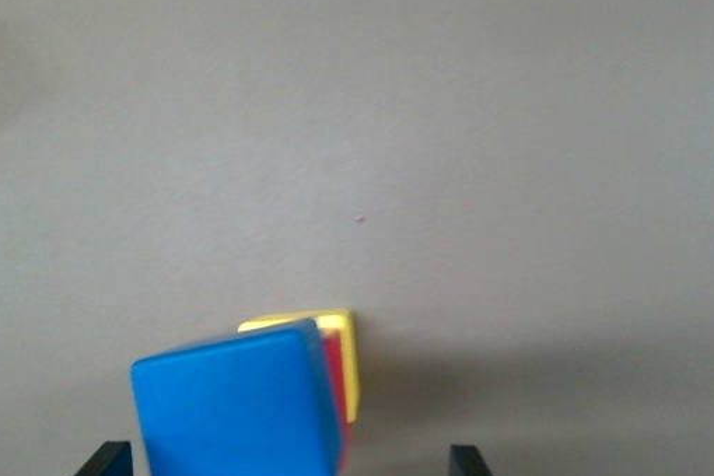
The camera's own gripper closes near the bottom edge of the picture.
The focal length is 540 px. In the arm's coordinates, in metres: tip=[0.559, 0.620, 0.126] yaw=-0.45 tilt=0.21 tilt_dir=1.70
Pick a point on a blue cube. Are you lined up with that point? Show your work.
Blue cube: at (238, 436)
Going straight down, the gripper lands at: (296, 459)
Offset right in the image ≈ -0.011 m
Offset up in the image ≈ 0.012 m
Image right, in the arm's axes = (cos(yaw), sin(yaw)) = (cos(-0.45), sin(-0.45)) = (0.900, -0.435)
Image up, in the arm's axes = (-sin(yaw), cos(yaw)) = (0.435, 0.900)
Move = offset right × image right + offset up × image up = -0.011 × (0.900, -0.435) + 0.012 × (0.435, 0.900) = (-0.005, 0.016) m
Target = tip + move = (0.559, 0.620) + (-0.005, 0.016) = (0.554, 0.636) m
Distance to move = √((-0.005)² + 0.016²) = 0.017 m
Lined up (within 0.02 m)? 0.017 < 0.02, so yes
